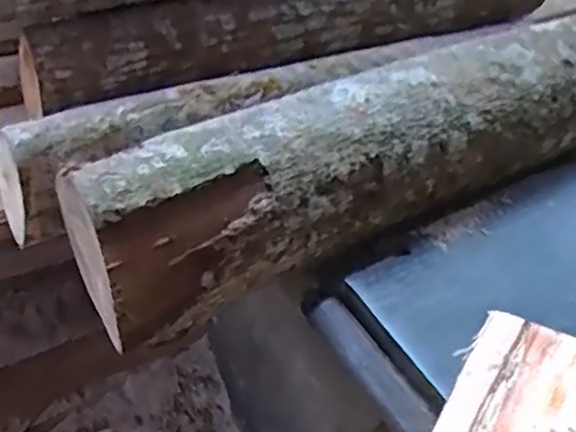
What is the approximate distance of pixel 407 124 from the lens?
36.66 inches

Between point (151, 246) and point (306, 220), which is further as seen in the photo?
point (306, 220)

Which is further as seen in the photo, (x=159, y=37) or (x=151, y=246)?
(x=159, y=37)

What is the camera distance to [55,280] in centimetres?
127.8

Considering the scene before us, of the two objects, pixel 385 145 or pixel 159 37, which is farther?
pixel 159 37

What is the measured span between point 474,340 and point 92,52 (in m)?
0.675

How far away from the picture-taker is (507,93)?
102.0cm

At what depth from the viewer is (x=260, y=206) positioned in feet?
2.654

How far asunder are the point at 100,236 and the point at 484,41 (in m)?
0.692

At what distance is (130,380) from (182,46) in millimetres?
738

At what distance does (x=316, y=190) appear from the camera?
33.33 inches

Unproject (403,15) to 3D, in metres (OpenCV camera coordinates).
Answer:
(0.214, -0.379, 1.282)

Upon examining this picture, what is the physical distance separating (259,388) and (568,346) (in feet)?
2.183

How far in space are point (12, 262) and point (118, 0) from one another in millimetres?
446

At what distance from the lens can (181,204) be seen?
2.492ft

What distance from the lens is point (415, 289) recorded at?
34.93 inches

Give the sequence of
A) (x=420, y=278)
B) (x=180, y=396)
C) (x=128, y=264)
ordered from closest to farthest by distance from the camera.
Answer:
(x=128, y=264)
(x=420, y=278)
(x=180, y=396)

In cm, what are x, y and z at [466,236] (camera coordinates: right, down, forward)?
(24.4, 2.8, 97.1)

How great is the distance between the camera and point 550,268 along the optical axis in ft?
3.148

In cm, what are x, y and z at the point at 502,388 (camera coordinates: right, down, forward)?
(22.6, 18.3, 76.2)

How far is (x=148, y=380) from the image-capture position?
143.3cm

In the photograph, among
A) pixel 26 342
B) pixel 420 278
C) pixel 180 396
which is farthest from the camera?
pixel 180 396

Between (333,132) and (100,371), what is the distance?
0.771 meters
